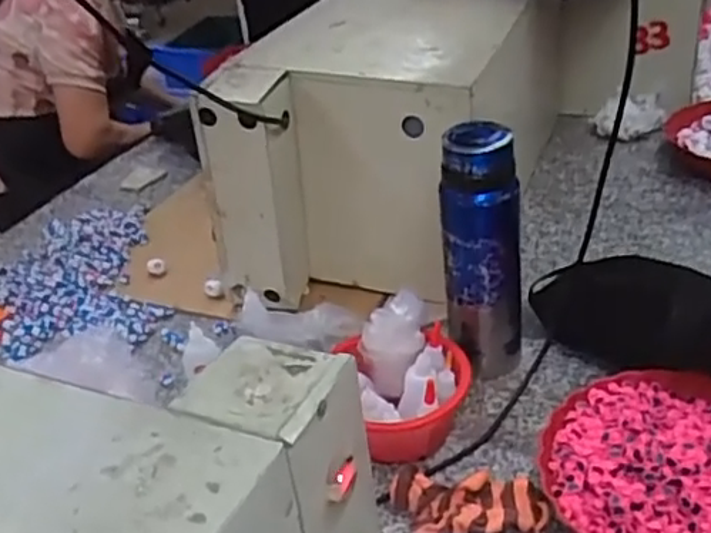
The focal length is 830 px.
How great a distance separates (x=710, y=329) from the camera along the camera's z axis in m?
0.799

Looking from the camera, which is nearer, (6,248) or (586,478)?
(586,478)

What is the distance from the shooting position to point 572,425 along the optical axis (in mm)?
780

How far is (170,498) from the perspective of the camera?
0.425 metres

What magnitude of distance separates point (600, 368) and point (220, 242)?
464 millimetres

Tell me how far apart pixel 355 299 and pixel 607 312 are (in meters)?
0.327

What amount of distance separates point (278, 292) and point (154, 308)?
17.8 centimetres

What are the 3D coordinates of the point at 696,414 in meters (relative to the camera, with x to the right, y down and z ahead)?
(0.321, 0.139, 0.776)

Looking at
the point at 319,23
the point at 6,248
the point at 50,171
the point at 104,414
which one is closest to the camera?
the point at 104,414

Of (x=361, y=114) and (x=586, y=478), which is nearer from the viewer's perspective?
(x=586, y=478)

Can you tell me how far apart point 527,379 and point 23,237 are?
0.829m

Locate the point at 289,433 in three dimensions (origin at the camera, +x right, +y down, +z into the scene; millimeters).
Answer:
(-36, 92, 461)

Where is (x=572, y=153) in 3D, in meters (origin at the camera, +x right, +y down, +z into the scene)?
(0.348, -0.182, 1.326)

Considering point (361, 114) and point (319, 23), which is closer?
point (361, 114)

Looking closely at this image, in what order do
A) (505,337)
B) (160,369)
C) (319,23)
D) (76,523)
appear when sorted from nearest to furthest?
1. (76,523)
2. (505,337)
3. (160,369)
4. (319,23)

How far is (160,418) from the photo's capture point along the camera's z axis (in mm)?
475

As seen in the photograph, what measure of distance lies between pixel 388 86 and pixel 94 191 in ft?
2.332

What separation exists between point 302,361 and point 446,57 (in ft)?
1.861

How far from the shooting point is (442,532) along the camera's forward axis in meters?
0.738

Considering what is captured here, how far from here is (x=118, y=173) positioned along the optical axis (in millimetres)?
1470

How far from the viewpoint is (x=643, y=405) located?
0.783 meters

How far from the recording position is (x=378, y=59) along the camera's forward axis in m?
0.951

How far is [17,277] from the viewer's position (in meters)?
1.180
